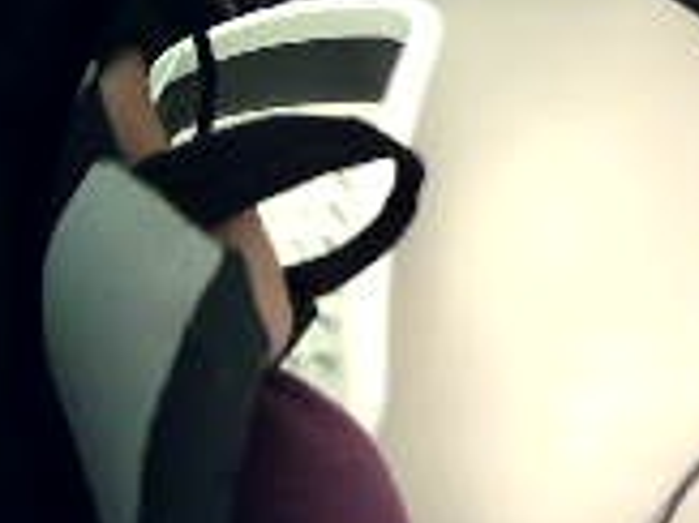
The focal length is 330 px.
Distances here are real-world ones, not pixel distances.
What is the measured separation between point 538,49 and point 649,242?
0.261 meters

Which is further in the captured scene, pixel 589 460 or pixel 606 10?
pixel 606 10

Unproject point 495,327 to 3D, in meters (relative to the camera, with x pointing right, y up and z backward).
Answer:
(0.103, -0.050, -0.224)

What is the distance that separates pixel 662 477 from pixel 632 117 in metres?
0.374

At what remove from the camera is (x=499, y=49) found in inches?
12.01

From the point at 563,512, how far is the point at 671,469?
0.106 metres

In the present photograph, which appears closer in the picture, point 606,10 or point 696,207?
point 696,207

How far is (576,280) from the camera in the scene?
0.689 feet

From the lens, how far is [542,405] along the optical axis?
20.0cm

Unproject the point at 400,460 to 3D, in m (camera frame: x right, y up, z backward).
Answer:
(0.023, -0.146, -0.227)

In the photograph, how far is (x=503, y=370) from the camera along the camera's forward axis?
0.708 ft

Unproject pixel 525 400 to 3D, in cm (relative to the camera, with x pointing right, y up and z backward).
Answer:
(11.8, -10.6, -20.5)

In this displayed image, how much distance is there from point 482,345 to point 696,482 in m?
0.241

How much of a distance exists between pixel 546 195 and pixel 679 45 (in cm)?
37.1

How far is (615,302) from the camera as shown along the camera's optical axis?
0.195m

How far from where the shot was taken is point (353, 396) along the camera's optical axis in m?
0.169

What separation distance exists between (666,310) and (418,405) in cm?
22.4

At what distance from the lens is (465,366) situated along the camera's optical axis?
0.740 feet

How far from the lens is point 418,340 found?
241 mm

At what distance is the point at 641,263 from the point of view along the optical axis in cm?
19.3

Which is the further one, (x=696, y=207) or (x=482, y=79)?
(x=482, y=79)
